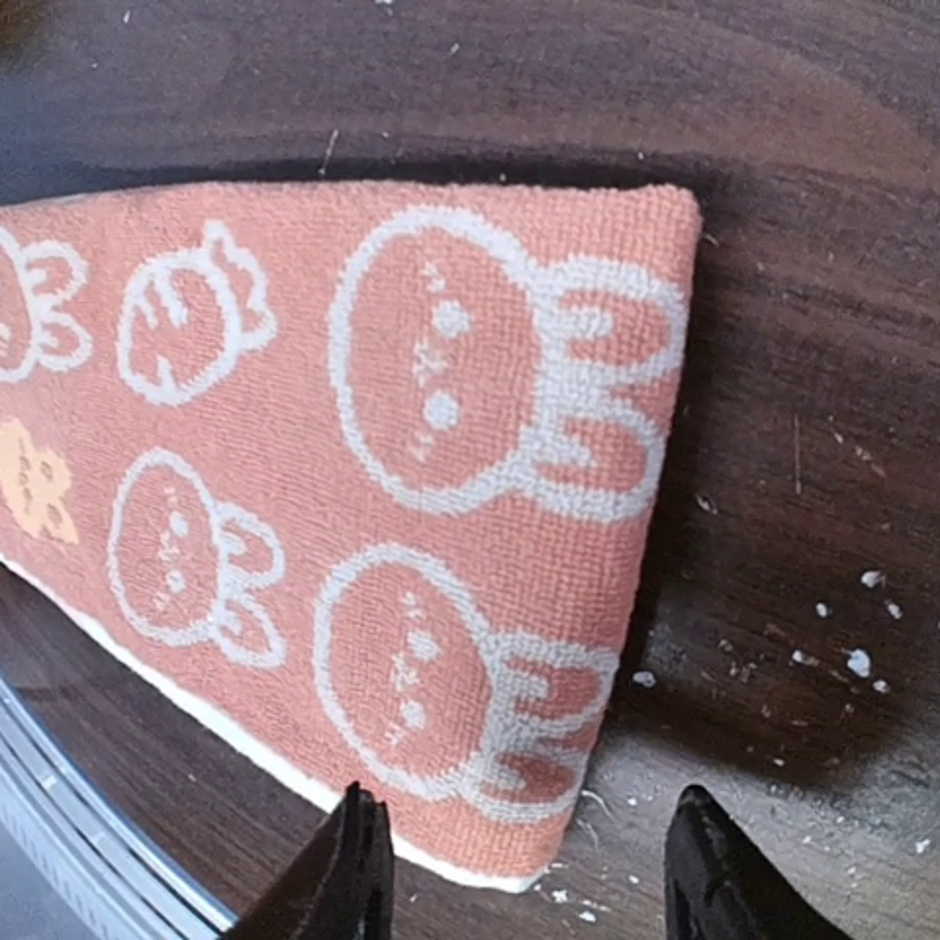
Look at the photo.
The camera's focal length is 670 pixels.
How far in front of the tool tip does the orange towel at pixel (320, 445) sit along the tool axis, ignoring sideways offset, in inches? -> 1.7
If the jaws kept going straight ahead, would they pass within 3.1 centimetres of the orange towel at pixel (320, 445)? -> Nope.
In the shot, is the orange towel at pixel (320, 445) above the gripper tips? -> Yep.
